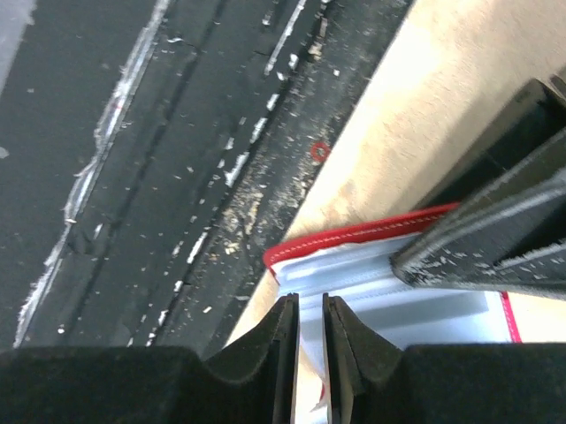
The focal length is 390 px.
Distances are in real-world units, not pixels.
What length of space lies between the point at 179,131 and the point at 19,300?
4.91 inches

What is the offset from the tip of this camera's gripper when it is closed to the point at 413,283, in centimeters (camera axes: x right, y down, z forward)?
(4.2, -0.9, 0.4)

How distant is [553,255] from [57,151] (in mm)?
212

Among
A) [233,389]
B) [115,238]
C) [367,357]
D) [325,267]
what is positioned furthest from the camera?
[115,238]

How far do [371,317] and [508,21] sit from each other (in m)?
0.150

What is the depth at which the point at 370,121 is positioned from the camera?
18.3 cm

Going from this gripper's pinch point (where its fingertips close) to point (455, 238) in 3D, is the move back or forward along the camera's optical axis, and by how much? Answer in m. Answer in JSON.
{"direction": "back", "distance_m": 0.019}

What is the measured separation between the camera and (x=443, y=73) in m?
0.176

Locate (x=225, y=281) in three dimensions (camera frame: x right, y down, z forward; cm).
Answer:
(-3.2, 3.9, 22.1)

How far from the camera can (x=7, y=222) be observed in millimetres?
200

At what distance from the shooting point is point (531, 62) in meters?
0.171

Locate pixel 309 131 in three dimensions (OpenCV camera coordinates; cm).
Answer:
(1.5, -4.3, 20.2)

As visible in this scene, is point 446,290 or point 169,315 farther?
point 169,315

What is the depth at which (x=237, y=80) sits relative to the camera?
0.593 feet

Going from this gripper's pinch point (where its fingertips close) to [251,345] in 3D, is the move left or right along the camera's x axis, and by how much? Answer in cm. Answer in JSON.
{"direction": "left", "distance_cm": 1.8}

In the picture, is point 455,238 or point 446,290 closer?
point 455,238

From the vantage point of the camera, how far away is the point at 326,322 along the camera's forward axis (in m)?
0.116

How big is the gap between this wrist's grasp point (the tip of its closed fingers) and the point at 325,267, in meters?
0.035

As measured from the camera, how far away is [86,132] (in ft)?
0.617

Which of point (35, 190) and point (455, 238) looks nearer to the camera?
point (455, 238)

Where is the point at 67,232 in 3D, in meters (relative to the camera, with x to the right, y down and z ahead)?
(-0.107, 0.010, 0.200)

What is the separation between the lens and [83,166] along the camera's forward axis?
0.630 ft

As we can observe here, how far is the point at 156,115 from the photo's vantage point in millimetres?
186

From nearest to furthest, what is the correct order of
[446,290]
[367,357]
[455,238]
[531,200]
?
[367,357] < [531,200] < [455,238] < [446,290]

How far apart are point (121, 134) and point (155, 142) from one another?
0.62 inches
